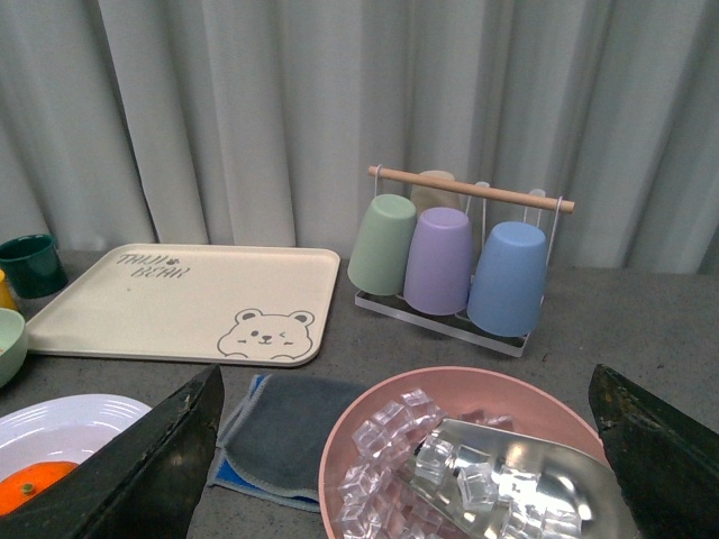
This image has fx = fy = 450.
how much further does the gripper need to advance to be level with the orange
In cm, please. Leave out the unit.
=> 13.4
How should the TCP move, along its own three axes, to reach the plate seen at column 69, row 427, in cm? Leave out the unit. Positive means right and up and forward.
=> [-28.1, -26.2, 21.1]
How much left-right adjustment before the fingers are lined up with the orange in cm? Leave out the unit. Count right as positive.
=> -25.8
